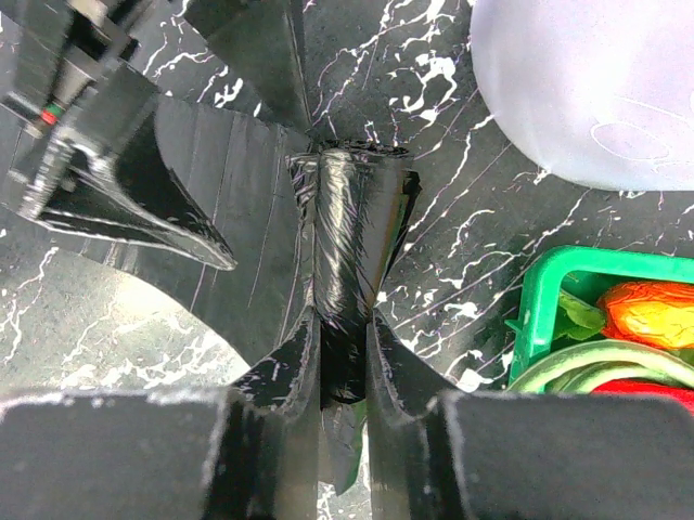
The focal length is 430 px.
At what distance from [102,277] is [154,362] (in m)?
0.067

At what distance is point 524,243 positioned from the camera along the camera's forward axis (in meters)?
0.268

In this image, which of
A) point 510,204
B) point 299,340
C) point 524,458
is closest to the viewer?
point 524,458

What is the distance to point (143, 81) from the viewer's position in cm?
9.1

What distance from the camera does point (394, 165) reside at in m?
0.117

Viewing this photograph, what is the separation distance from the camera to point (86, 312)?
0.943ft

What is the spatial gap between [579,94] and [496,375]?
180 millimetres

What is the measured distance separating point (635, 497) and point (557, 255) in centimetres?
19.6

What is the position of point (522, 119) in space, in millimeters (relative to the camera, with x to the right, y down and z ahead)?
(90, -77, 223)

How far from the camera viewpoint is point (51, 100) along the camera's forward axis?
137 mm

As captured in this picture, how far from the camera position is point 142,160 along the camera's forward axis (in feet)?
0.390

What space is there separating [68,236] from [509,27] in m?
0.291

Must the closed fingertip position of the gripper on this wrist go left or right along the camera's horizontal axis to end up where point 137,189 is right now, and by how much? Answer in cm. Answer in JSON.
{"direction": "left", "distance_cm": 6.0}

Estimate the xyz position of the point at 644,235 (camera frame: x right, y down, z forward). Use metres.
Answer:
(0.184, -0.018, 0.264)

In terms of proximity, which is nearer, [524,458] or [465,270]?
[524,458]

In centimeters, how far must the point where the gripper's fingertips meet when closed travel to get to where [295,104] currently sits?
13.0

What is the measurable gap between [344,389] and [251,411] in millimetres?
96

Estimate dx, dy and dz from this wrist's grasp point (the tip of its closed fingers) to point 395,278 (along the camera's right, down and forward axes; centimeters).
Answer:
(3.0, -1.0, 12.5)

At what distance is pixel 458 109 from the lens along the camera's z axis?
10.35 inches

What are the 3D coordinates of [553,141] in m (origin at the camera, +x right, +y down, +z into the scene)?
(0.102, -0.062, 0.213)

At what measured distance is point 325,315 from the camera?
127mm

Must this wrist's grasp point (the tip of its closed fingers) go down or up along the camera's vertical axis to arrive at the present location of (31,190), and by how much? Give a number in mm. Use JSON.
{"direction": "up", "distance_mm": 42}

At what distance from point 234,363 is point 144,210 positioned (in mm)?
177

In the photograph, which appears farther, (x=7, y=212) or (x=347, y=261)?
(x=7, y=212)

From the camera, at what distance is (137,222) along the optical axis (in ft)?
0.546

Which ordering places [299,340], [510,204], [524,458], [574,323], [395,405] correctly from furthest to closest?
[510,204]
[574,323]
[299,340]
[395,405]
[524,458]
